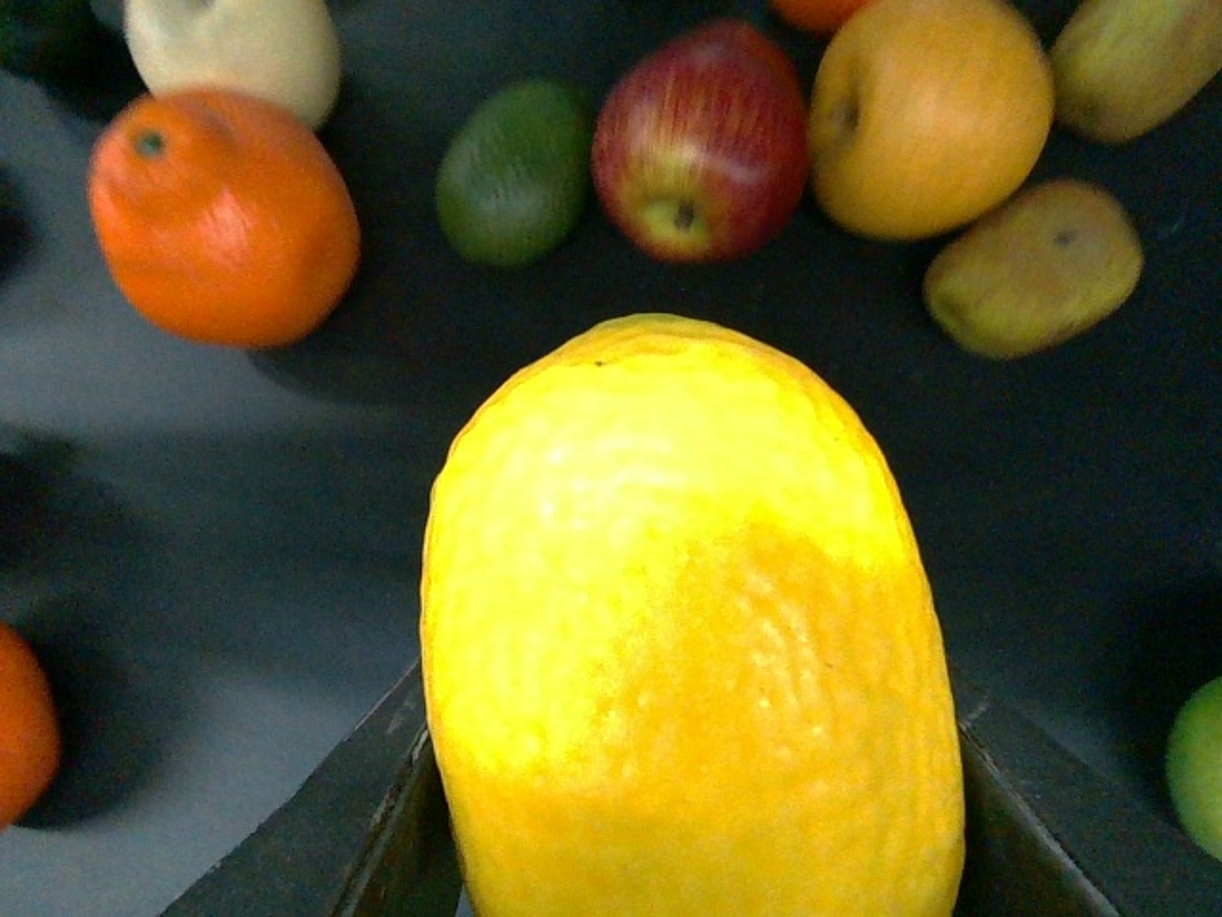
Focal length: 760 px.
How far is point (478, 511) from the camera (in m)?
0.071
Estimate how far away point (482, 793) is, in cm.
6.6
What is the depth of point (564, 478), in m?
0.067
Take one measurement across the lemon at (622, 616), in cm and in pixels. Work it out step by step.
Actual size ~ 4.9 cm
Edge pixels: (421, 616), (936, 616)
Apparent size = 936 - 421 = 515 px
